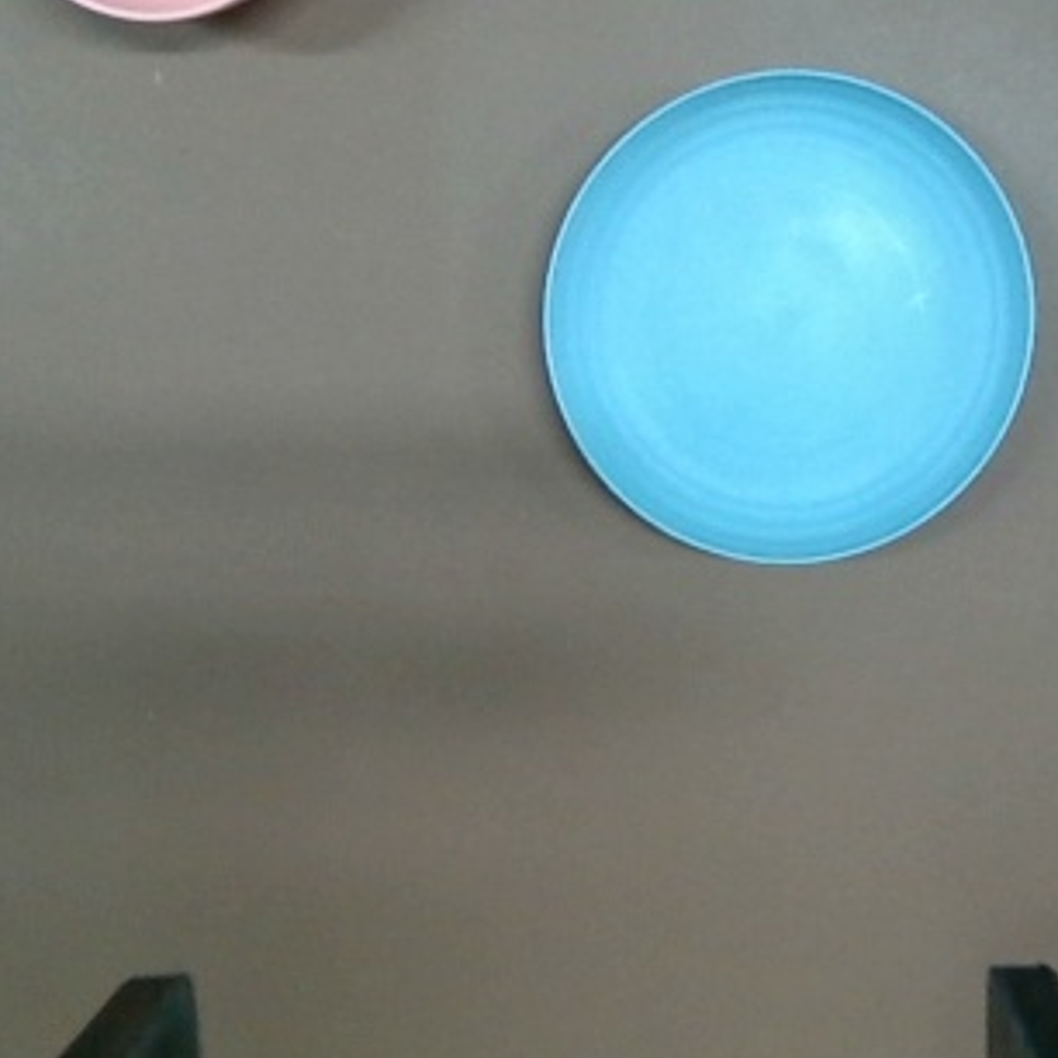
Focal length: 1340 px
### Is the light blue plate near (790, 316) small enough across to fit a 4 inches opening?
No.

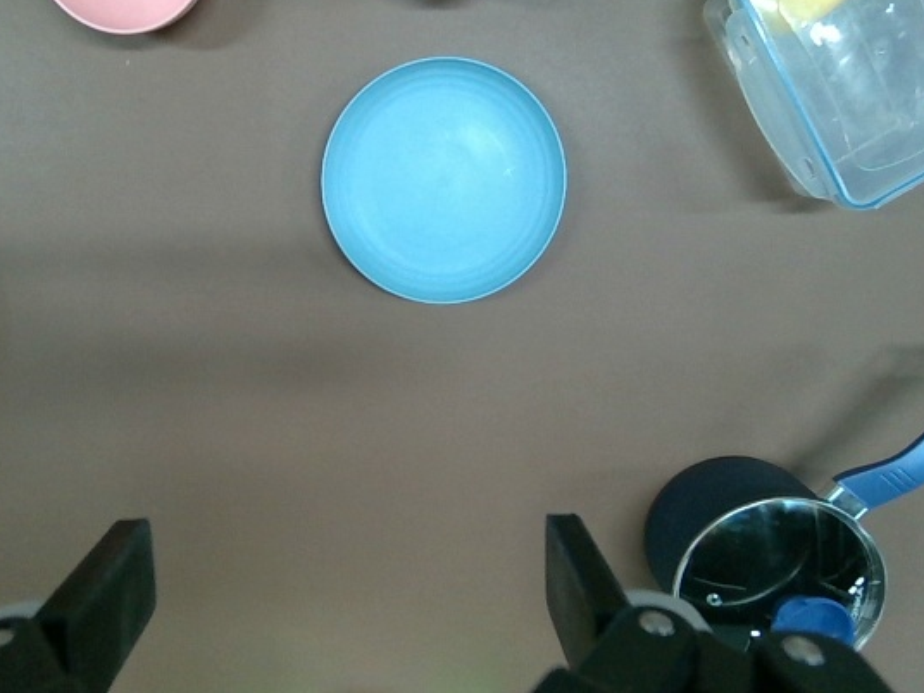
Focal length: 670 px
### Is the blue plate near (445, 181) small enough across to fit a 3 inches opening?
No.

